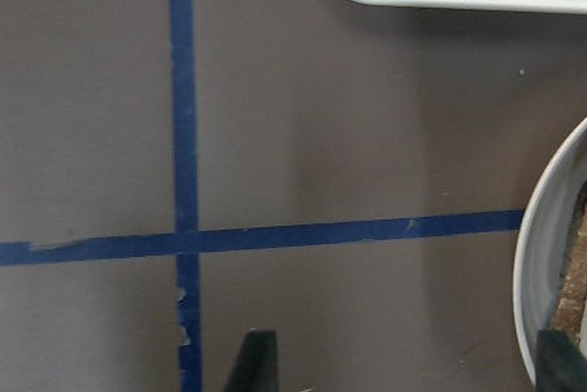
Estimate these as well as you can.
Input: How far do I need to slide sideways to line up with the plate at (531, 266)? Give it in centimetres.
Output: Centering the tool tip on the plate at (531, 266) calls for a sideways translation of 6.6 centimetres right.
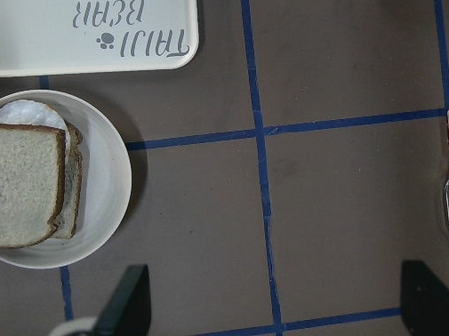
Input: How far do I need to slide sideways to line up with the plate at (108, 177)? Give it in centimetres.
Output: Centering the tool tip on the plate at (108, 177) calls for a sideways translation of 16.8 centimetres left.
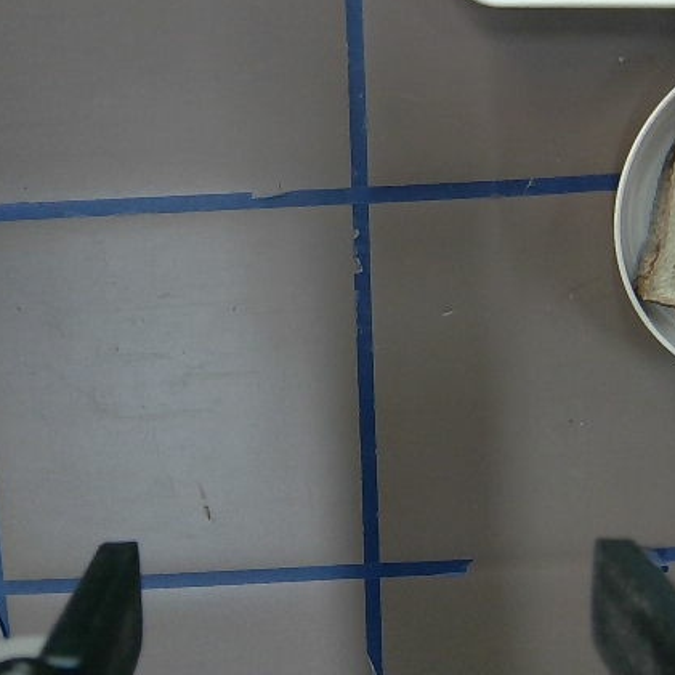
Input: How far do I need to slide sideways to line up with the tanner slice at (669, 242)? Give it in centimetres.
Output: Centering the tool tip on the tanner slice at (669, 242) calls for a sideways translation of 19.4 centimetres right.
